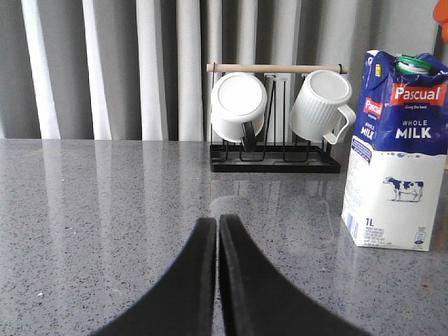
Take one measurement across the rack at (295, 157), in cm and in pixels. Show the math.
Real size ≈ 18.5 cm
Edges: (276, 171), (277, 65)
Size in the image = √((277 - 276)² + (171 - 65)²) = 106 px
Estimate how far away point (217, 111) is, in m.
0.532
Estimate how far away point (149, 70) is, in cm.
74.2
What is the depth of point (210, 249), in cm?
9.0
